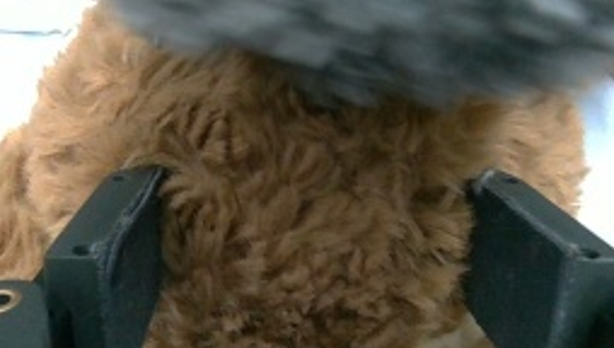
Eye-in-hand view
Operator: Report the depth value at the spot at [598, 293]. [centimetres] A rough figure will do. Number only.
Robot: 7
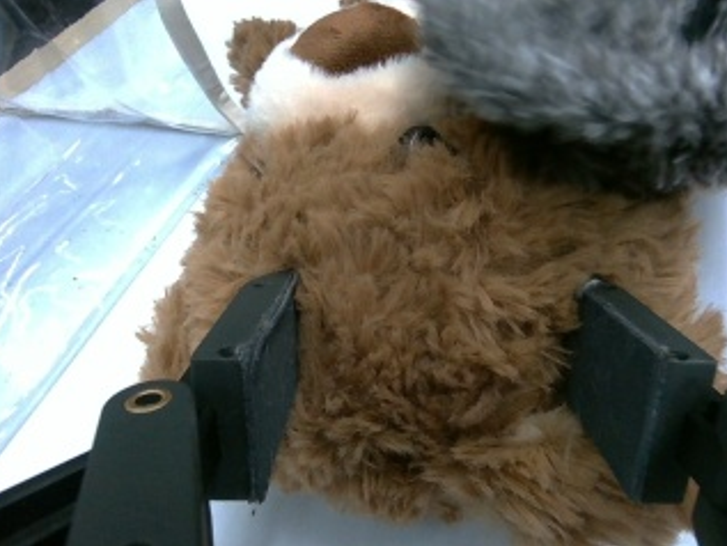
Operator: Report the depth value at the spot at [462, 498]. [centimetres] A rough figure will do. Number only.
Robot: 9
